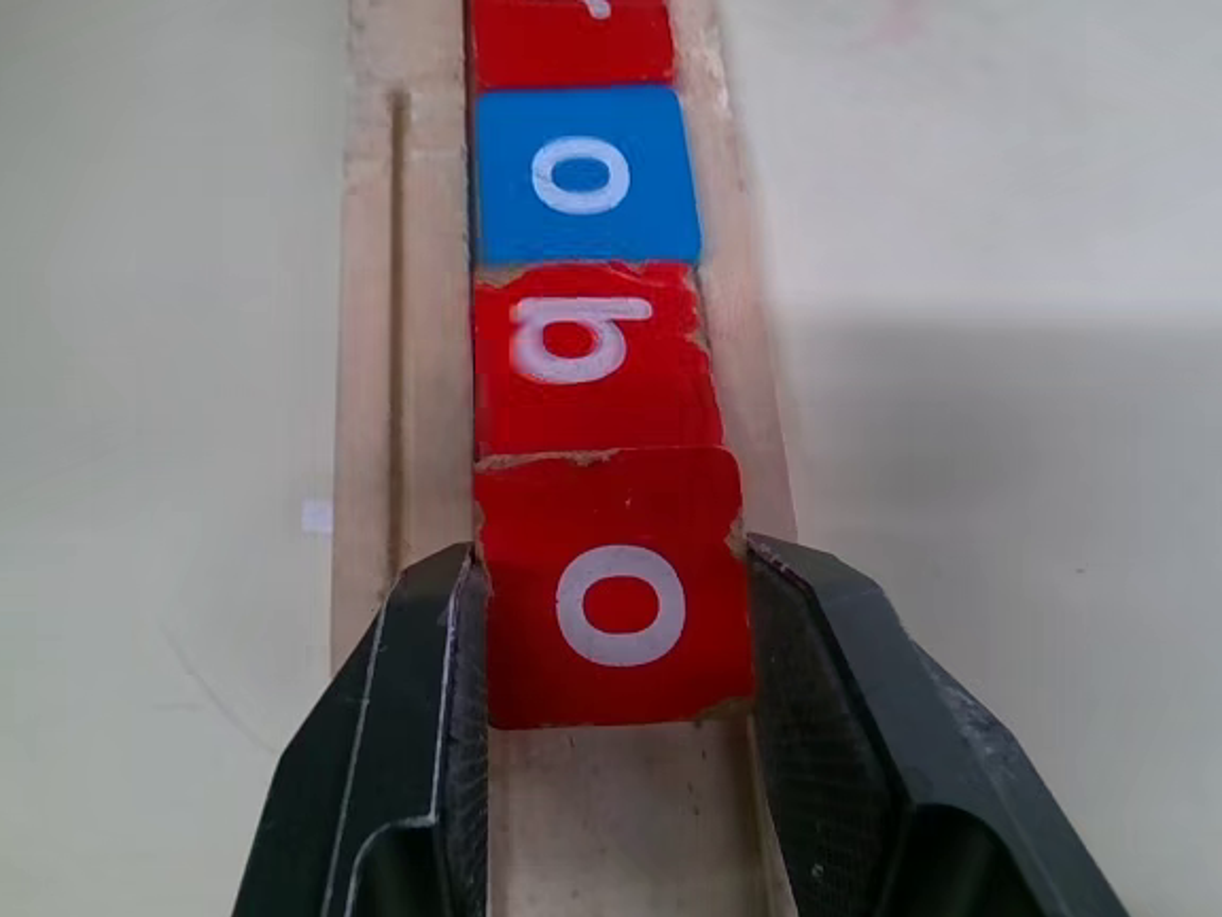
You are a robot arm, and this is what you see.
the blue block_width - 1.2 in.
